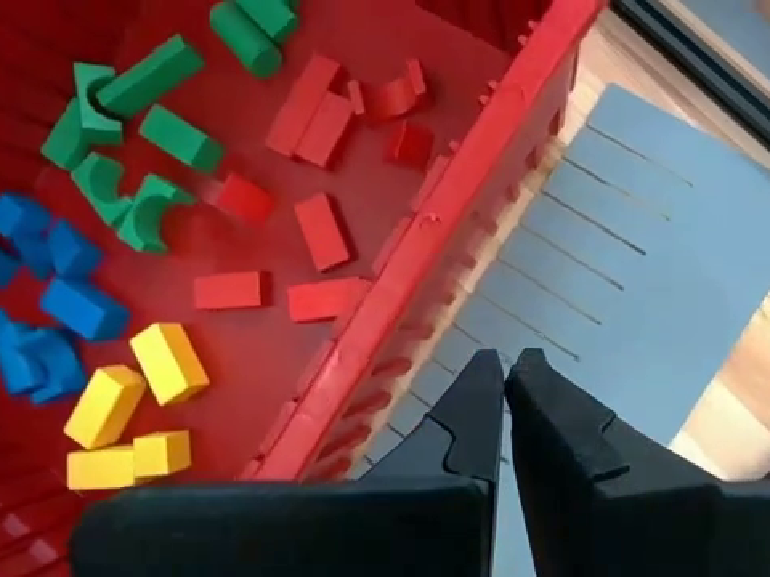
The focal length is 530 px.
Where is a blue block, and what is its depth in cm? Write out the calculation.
Pixel: (90, 313)
Edge pixels: (46, 288), (123, 332)
Apparent size = sqrt((123 - 46)**2 + (332 - 288)**2) = 89 px
True size ~ 7.4 cm
Distance from the camera = focal length * true size / apparent size = 530 * 7.4 / 89 = 44.1 cm
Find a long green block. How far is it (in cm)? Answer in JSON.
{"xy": [239, 32], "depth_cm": 44.2}
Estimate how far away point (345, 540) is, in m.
0.035
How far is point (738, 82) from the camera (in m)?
0.391
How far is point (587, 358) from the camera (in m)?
0.402
